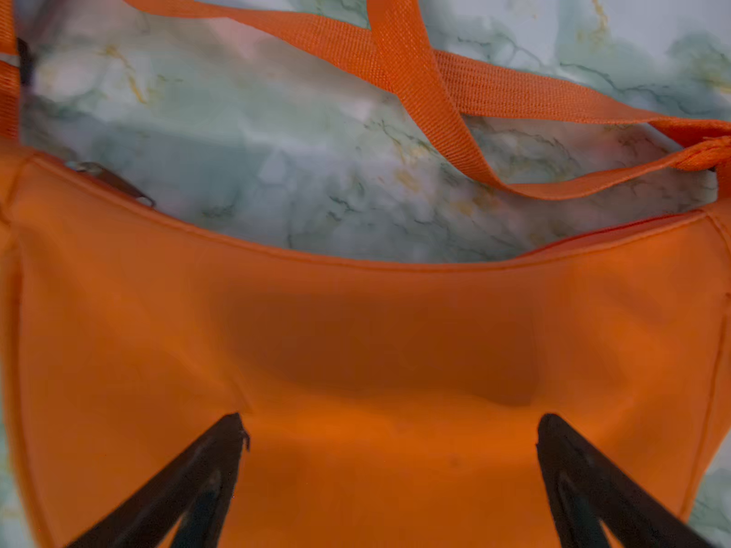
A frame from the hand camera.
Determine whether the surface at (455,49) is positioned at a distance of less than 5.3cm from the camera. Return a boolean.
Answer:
false
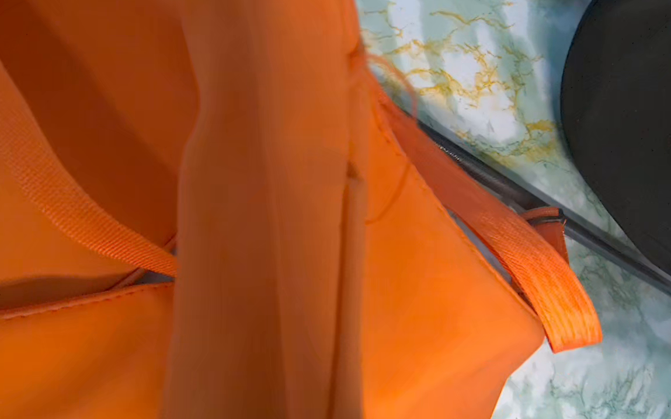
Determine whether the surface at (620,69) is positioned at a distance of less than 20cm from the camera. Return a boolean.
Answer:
false
